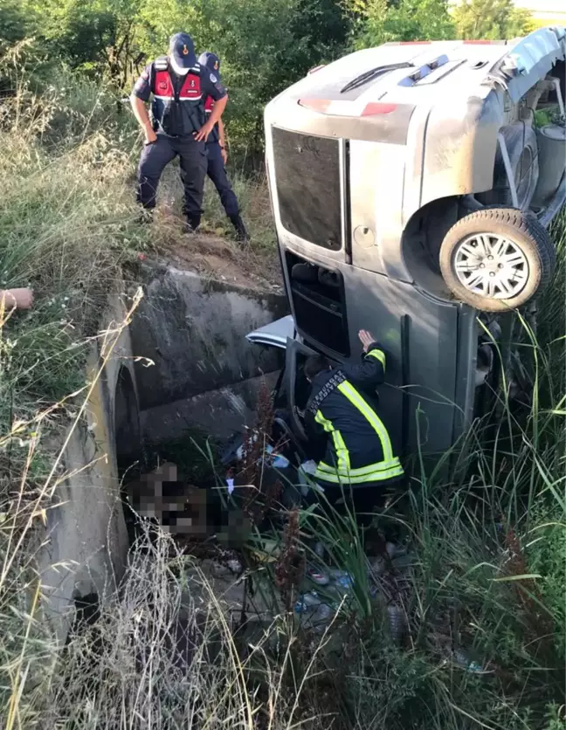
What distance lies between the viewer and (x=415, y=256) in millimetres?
3584

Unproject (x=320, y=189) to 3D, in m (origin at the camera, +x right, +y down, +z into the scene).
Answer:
(0.21, -0.97, 3.72)

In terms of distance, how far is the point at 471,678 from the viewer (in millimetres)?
2516

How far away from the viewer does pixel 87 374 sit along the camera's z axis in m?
3.62

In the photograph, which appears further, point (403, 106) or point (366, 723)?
point (403, 106)

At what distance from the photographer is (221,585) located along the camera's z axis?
148 inches

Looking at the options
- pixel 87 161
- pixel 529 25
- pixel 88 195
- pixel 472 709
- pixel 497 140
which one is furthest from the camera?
pixel 529 25

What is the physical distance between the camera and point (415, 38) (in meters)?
8.16

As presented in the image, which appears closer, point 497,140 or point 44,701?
point 44,701

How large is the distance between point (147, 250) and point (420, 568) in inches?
134

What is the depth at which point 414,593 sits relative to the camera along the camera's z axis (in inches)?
115

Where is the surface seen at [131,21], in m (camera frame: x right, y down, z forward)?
(-2.02, -4.58, 8.98)

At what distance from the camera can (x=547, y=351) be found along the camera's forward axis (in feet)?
13.6

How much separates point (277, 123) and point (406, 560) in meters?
2.52

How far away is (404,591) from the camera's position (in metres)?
3.18

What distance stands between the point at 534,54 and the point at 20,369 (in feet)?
10.8

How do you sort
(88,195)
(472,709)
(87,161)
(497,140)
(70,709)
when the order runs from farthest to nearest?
(87,161) > (88,195) > (497,140) > (472,709) > (70,709)

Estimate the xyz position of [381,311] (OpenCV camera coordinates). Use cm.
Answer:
(55, -30, 379)

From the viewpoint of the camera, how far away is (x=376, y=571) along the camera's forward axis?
344 cm

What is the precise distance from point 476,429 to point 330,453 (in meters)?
0.86

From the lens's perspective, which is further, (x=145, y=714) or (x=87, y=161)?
(x=87, y=161)

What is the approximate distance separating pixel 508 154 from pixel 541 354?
3.62ft

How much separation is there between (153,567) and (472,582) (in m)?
1.34
